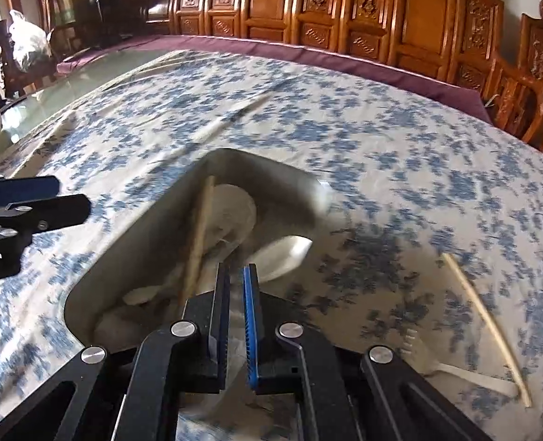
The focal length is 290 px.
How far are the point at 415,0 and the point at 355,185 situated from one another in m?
1.085

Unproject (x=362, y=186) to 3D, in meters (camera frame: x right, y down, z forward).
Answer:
(0.104, -0.038, 0.317)

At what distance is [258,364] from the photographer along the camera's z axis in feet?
0.237

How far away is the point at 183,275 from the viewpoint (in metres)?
0.208

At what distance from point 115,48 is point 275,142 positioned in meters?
1.444

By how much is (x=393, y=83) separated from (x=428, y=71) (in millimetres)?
291

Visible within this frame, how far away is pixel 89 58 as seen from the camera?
1.049 metres

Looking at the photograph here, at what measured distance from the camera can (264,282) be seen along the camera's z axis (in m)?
0.226

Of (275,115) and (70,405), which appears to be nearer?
(70,405)

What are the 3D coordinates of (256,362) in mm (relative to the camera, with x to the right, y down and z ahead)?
(-3, 39, 73)

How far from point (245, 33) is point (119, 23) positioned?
0.899 m

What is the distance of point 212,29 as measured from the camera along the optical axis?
1.222 metres

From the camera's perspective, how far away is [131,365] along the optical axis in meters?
0.068

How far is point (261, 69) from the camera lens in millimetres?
560

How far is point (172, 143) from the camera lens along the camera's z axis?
359mm

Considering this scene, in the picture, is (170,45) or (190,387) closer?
(190,387)

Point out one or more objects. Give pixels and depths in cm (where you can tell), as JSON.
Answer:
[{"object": "loose chopstick", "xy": [490, 321]}, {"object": "white plastic fork", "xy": [452, 369], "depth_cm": 17.9}]

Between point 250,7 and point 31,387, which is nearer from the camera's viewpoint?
point 31,387
